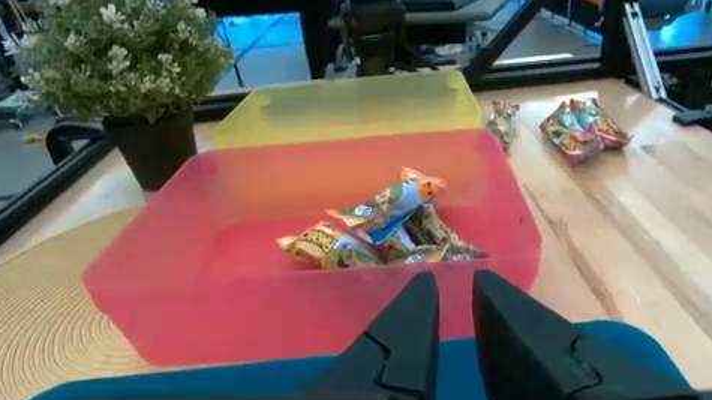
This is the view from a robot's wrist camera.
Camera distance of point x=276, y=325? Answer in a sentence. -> Looking through the camera, point x=276, y=325 is about 29.2 centimeters away.
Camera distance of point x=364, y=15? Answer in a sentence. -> Looking through the camera, point x=364, y=15 is about 66.3 centimeters away.
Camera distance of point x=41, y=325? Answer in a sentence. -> Looking through the camera, point x=41, y=325 is about 37.6 centimeters away.
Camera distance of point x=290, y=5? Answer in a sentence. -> Looking through the camera, point x=290, y=5 is about 114.3 centimeters away.
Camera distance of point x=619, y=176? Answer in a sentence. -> Looking through the camera, point x=619, y=176 is about 45.0 centimeters away.
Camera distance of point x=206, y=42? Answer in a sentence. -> Looking through the camera, point x=206, y=42 is about 48.8 centimeters away.
